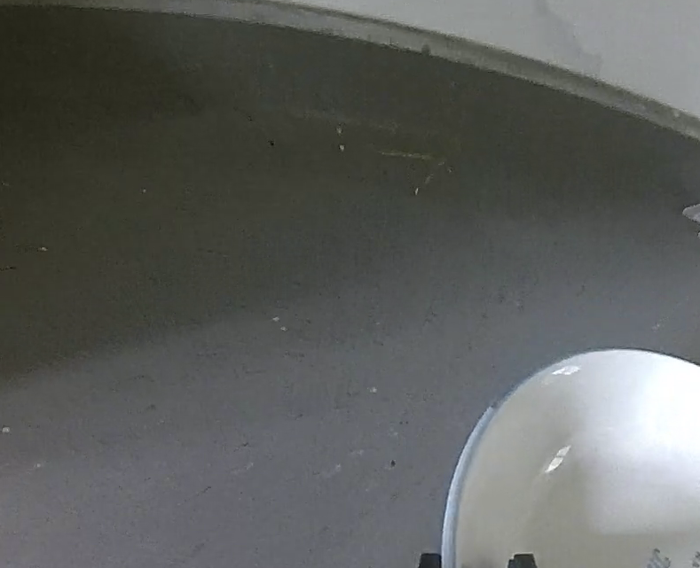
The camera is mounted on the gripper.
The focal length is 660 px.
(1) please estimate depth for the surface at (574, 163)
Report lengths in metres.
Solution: The depth is 0.320 meters.
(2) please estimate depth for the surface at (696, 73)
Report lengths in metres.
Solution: The depth is 0.285 meters.
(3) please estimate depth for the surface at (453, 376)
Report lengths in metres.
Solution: The depth is 0.250 meters.
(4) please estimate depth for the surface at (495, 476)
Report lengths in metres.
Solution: The depth is 0.162 meters.
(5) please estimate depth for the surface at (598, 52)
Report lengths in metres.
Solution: The depth is 0.282 meters.
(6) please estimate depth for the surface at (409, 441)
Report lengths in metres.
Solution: The depth is 0.232 meters.
